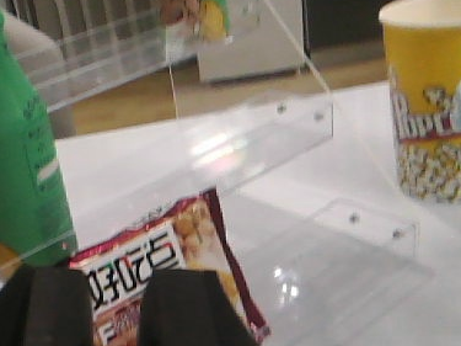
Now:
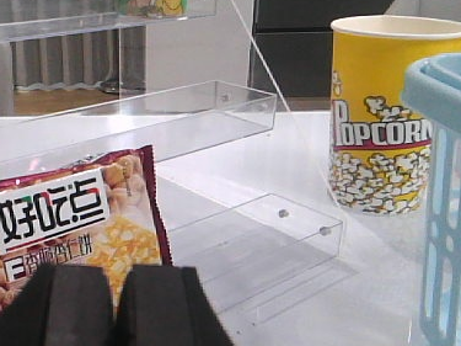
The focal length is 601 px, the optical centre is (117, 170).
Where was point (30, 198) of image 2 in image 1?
[111, 265]
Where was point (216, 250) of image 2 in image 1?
[292, 265]
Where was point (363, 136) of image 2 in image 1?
[426, 127]
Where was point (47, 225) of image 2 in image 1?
[129, 287]
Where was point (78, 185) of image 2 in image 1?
[152, 243]
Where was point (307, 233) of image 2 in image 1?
[382, 239]
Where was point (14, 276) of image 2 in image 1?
[107, 340]
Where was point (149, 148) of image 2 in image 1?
[213, 190]
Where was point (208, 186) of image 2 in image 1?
[275, 192]
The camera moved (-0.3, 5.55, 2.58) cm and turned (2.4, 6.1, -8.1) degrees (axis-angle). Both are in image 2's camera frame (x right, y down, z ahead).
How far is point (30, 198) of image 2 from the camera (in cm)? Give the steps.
In image 1: (111, 265)
Lens distortion: small
Corrected for the turn = (111, 265) rotated by (-2.4, -6.1, 8.1) degrees = (31, 285)
Disparity in y = 285 - 198 = 87 px
Pixels from centre = 285 - 170 = 115 px
Depth = (focal length × move down - pixels from centre × move ahead) / disparity = (601 × 5.55 - 115 × 2.58) / 87 = (3335.55 - 296.7) / 87 = 3038.85 / 87 = 34.9 cm
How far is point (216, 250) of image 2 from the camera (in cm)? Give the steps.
In image 1: (292, 265)
Lens distortion: small
Corrected for the turn = (292, 265) rotated by (-2.4, -6.1, 8.1) degrees = (209, 307)
Disparity in y = 307 - 250 = 57 px
Pixels from centre = 307 - 170 = 137 px
Depth = (focal length × move down - pixels from centre × move ahead) / disparity = (601 × 5.55 - 137 × 2.58) / 57 = (3335.55 - 353.46) / 57 = 2982.09 / 57 = 52.3 cm
